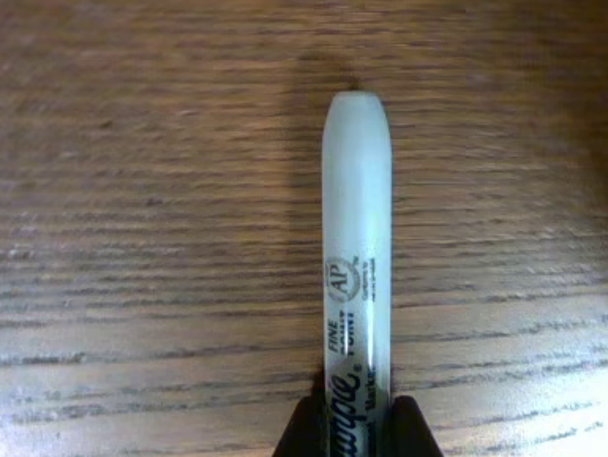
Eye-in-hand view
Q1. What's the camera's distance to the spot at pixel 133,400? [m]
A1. Close to 0.097 meters.

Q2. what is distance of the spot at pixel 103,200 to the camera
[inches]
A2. Looks like 3.5 inches.

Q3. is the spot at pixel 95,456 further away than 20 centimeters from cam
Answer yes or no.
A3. No

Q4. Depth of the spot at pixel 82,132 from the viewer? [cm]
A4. 8.6 centimeters from the camera.

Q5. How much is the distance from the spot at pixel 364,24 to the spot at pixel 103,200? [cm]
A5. ~5.1 centimeters

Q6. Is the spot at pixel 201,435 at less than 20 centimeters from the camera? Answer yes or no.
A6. Yes

